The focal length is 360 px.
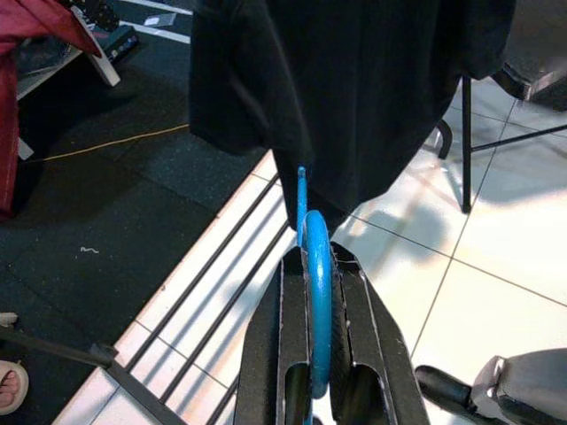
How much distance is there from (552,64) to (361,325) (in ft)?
2.85

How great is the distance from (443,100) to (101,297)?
938 millimetres

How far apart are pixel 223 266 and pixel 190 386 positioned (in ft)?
0.99

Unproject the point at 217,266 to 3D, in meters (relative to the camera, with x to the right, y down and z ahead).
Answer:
(-0.189, 0.148, 0.980)

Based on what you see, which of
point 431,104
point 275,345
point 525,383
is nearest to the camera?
point 275,345

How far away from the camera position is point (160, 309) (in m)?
0.93

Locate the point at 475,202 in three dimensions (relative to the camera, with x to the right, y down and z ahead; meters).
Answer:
(0.512, -0.026, 0.972)

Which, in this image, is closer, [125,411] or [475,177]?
[125,411]

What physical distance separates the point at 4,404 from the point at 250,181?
815mm

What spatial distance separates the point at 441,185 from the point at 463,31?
0.59 meters

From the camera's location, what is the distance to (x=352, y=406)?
70 mm

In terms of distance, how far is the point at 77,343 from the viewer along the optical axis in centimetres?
89.9

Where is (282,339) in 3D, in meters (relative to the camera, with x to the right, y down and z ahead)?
(-0.001, 0.025, 0.070)

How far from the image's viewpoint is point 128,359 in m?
0.87

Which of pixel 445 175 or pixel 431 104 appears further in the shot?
pixel 445 175

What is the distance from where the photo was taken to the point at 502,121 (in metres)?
1.13

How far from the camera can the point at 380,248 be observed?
93.9cm

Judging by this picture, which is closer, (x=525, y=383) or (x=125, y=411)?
(x=525, y=383)

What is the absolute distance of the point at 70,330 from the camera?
91.7 centimetres

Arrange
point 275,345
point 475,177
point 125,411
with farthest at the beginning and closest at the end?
point 475,177
point 125,411
point 275,345

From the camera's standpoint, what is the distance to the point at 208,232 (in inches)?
41.30

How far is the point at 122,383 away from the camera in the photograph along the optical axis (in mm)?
831

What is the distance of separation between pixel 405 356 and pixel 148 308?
3.193 feet
